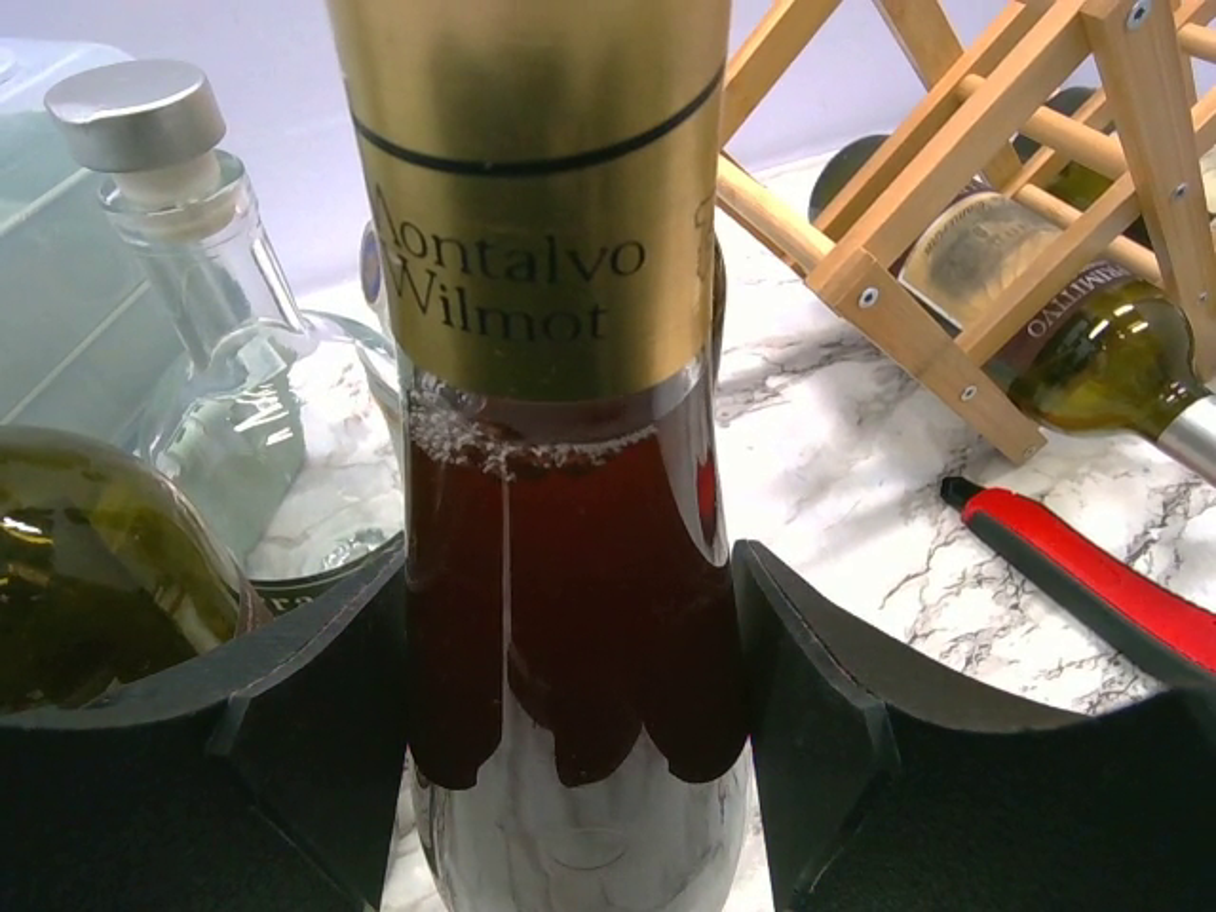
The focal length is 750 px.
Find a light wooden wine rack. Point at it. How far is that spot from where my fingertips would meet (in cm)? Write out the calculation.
Where the fingertips would meet: at (580, 559), depth: about 14.9 cm
Light wooden wine rack: at (990, 86), depth: about 22.2 cm
Forward = object depth - fingertip depth = 22.2 - 14.9 = 7.3 cm
Right of the fingertips: about 12.0 cm
Down from the fingertips: about -13.3 cm
Straight-line distance = sqrt(forward^2 + right^2 + down^2) = sqrt(7.3^2 + 12.0^2 + (-13.3)^2) = 19.3 cm
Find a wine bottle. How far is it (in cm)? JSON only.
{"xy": [538, 137], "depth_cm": 6.0}
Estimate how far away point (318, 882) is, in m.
0.091
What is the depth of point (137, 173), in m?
0.163
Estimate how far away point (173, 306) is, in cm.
19.4
